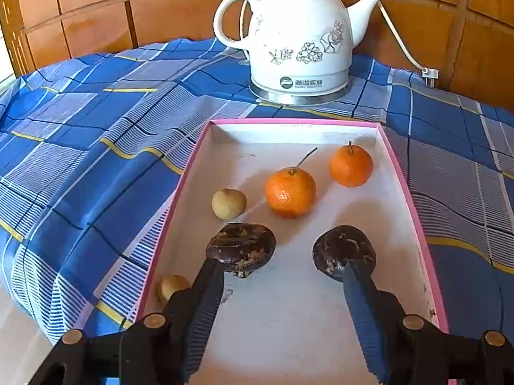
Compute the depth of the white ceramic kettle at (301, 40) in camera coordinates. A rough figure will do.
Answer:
It's about 32 centimetres away.
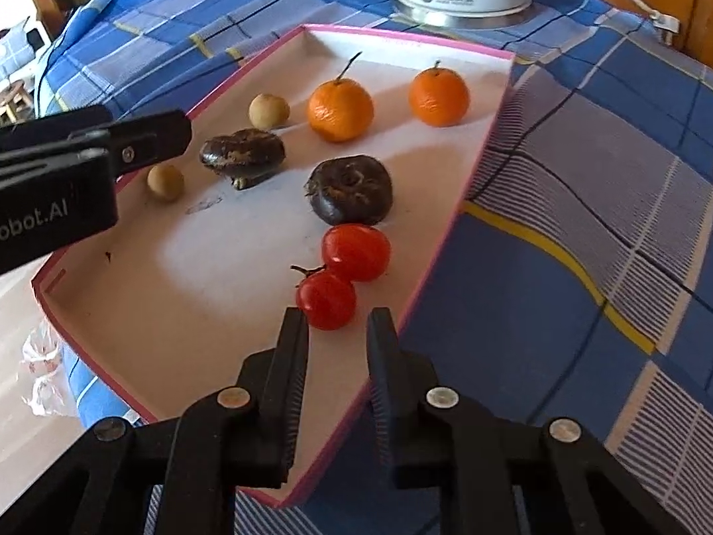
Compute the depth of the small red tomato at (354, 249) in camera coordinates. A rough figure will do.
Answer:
It's about 18 centimetres away.
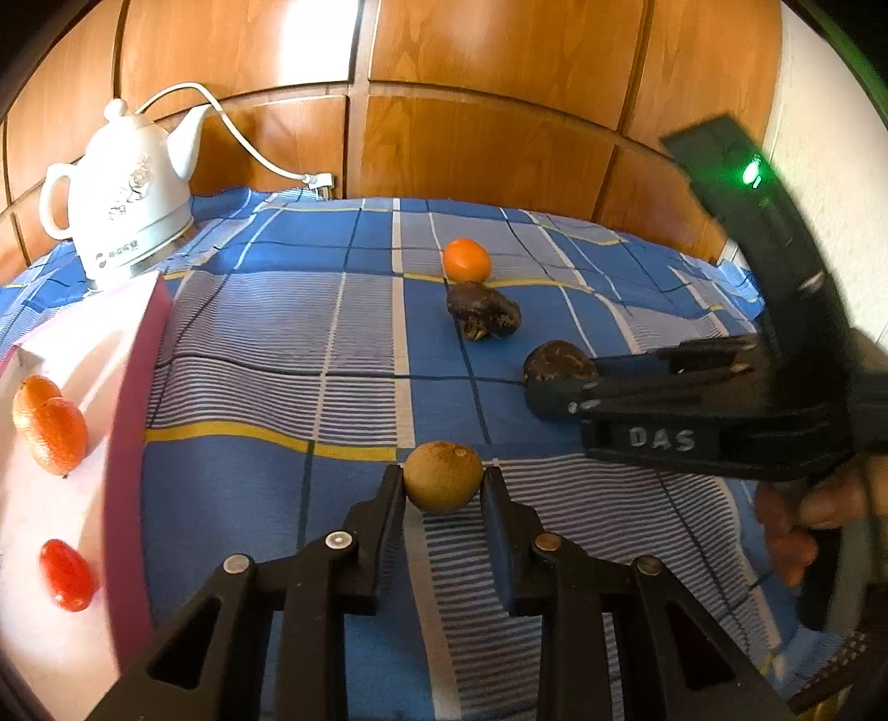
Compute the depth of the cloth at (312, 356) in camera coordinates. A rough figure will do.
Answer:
It's about 17 centimetres away.
